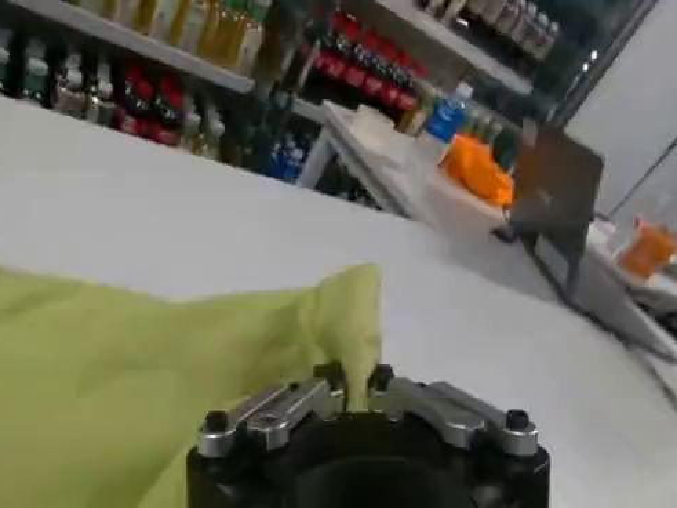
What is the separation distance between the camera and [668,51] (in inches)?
106.84

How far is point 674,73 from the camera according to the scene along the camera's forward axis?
2.84 metres

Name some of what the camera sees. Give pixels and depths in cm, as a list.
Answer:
- T-shirt (88, 394): 22.5 cm

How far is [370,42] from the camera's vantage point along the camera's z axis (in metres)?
1.34

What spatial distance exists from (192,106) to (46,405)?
1188mm

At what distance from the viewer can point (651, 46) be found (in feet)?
8.70

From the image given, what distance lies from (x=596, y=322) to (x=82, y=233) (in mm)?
787

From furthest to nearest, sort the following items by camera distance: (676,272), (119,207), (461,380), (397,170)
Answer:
(676,272), (397,170), (461,380), (119,207)

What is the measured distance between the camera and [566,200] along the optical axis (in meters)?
0.79

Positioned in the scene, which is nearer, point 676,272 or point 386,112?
point 386,112

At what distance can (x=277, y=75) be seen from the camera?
115.1 centimetres

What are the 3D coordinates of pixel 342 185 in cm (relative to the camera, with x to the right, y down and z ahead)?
(1.2, -22.5, 151.5)

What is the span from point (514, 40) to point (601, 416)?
1402 mm

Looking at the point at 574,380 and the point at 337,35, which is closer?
the point at 574,380

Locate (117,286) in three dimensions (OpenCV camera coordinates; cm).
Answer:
(-14.7, 2.2, 29.8)

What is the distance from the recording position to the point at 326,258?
48.0 cm

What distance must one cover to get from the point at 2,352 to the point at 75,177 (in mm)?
197

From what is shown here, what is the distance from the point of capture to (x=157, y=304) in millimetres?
288
